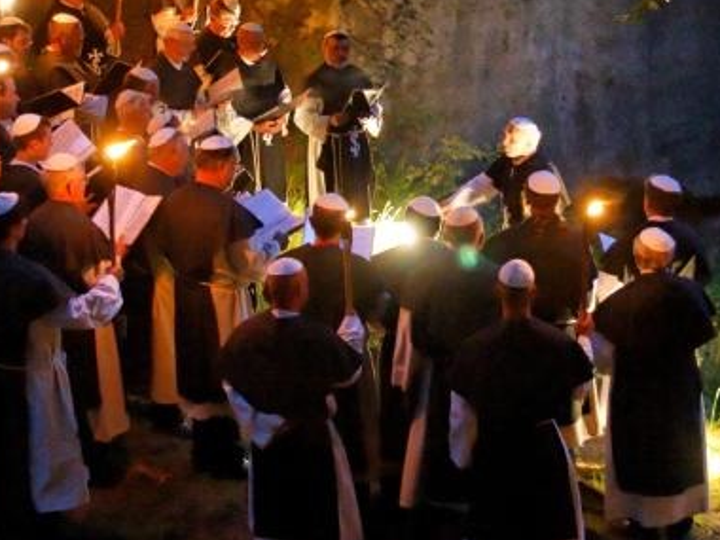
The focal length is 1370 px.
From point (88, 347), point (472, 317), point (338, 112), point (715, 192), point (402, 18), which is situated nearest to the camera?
point (472, 317)

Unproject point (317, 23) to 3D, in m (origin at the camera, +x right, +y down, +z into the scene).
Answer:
(-0.38, -2.22, 12.31)

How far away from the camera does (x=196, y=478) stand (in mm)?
7897

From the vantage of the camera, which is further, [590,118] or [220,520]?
[590,118]

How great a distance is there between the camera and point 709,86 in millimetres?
15028

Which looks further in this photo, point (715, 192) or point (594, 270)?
point (715, 192)

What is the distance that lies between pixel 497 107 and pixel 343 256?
21.9 ft

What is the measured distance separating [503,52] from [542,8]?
657mm

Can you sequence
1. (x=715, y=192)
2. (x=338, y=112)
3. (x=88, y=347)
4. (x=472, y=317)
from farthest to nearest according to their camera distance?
(x=715, y=192), (x=338, y=112), (x=88, y=347), (x=472, y=317)

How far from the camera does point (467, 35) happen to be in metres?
13.0

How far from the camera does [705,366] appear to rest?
32.8ft

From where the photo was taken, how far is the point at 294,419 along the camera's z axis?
6200 mm

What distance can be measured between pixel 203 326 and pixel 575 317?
2081 mm

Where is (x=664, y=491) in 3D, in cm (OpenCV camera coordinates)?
(157, 114, 704)

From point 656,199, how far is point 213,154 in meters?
2.40

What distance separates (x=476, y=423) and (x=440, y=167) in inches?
258

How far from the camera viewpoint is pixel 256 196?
26.0 feet

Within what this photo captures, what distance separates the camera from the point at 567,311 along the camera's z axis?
7.34 meters

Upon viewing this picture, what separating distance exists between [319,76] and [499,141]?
3.29 metres

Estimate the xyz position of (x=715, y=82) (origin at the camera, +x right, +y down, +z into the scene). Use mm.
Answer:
(3972, -2097, 15069)

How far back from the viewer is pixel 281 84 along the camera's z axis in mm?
10520

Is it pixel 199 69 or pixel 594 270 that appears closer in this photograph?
pixel 594 270

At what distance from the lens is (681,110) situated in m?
14.8
